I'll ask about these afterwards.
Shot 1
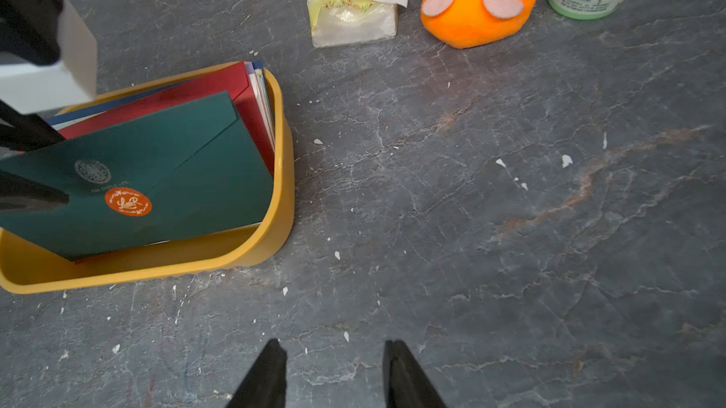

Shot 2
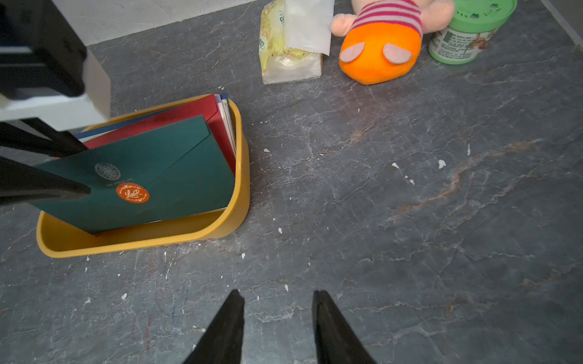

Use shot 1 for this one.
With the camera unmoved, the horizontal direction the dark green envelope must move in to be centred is right.
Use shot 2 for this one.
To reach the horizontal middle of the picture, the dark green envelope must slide right.
